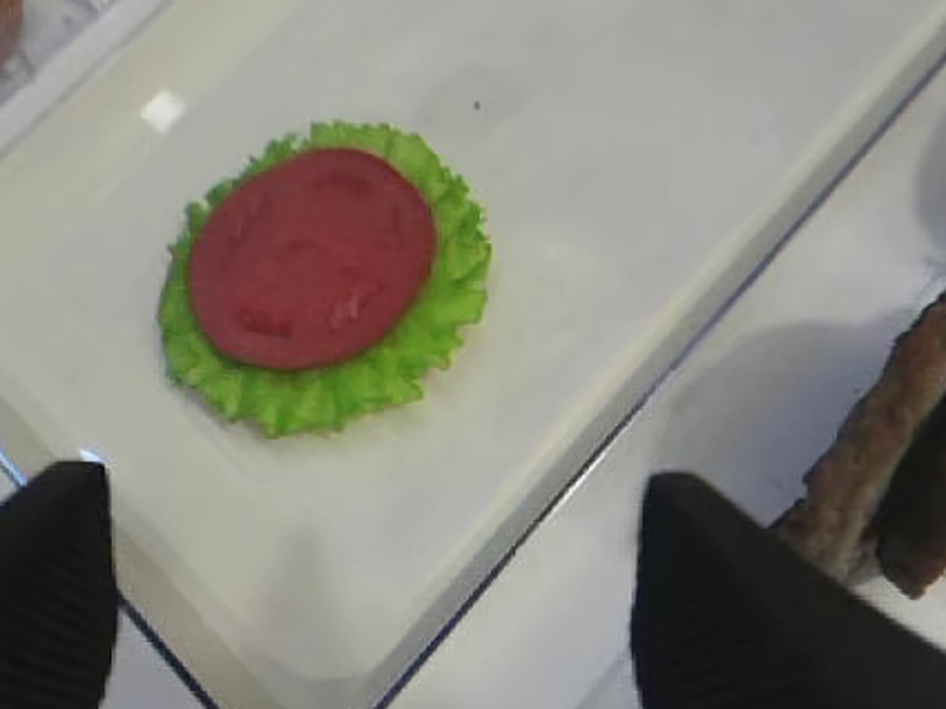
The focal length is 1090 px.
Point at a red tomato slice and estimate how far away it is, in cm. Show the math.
Location: (311, 259)
Edge pixels: (199, 318), (426, 204)
Span in pixels = √((426 − 199)² + (318 − 204)²) = 254 px
Real span ≈ 8.2 cm
Distance from the camera = focal length × real span ÷ span in pixels = 1090 × 8.2 ÷ 254 = 35.2 cm
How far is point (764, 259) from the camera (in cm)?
34.5
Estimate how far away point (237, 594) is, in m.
0.339
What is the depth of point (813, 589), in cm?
9.2
